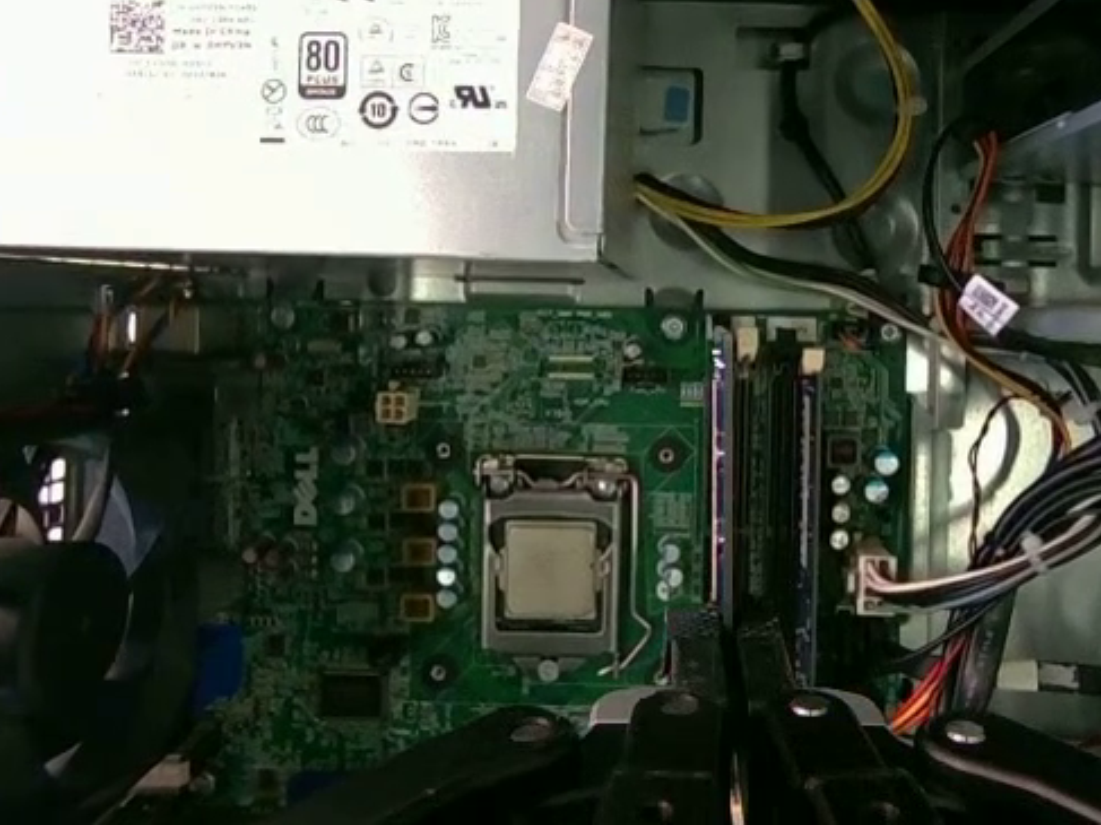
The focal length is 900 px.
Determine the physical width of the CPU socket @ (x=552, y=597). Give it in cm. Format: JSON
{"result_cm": 4.6}
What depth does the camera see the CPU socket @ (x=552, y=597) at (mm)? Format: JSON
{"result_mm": 294}
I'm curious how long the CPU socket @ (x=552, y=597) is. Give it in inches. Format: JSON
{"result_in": 2.6}
